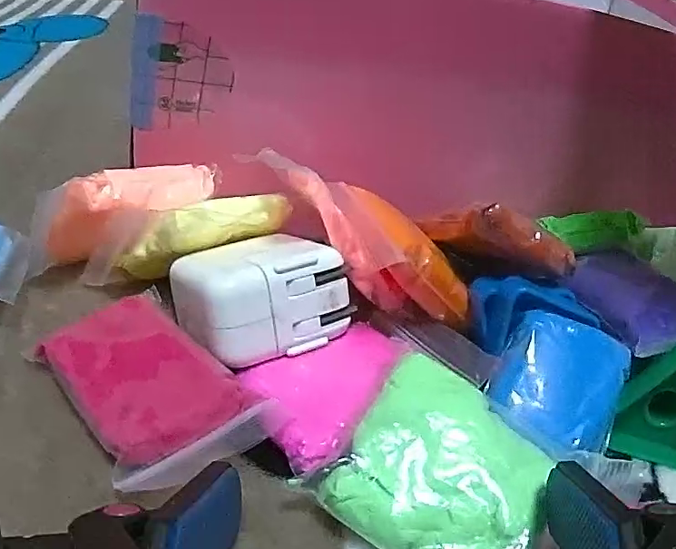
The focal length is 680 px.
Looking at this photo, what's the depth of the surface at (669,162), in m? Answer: 0.250 metres
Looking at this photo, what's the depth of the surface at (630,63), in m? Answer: 0.223 metres
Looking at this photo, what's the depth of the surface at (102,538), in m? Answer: 0.090 metres
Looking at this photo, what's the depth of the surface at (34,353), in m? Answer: 0.178 metres
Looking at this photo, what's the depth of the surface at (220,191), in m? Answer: 0.222 metres
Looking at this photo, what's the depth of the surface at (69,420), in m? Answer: 0.166 metres
